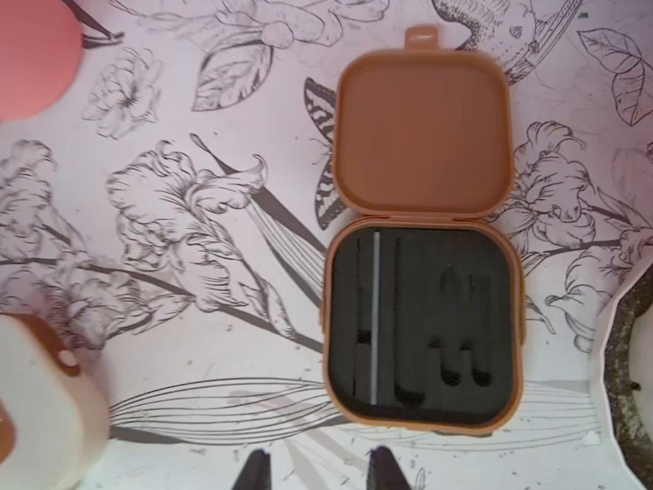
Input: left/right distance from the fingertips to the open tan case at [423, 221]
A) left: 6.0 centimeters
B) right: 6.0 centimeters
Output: B
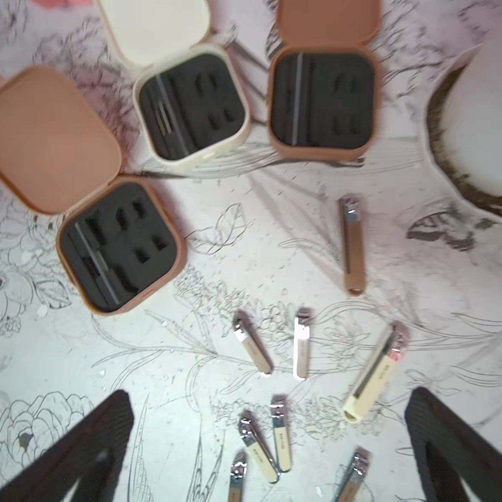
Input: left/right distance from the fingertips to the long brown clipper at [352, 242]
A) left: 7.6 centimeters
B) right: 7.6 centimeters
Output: B
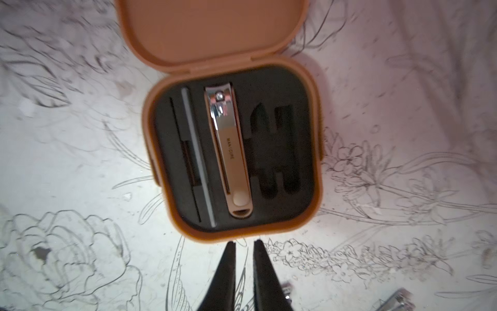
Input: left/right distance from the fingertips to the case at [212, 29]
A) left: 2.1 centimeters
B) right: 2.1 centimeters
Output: A
